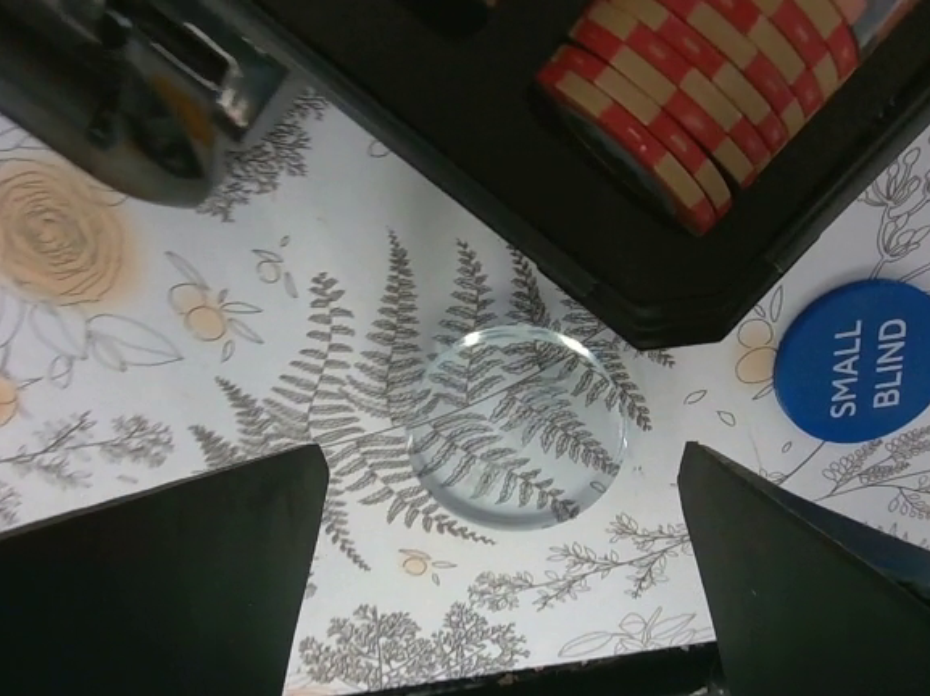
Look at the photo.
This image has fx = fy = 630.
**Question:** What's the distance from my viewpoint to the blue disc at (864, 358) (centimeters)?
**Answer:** around 17.4 centimeters

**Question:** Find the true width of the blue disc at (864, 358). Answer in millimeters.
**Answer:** around 48 millimeters

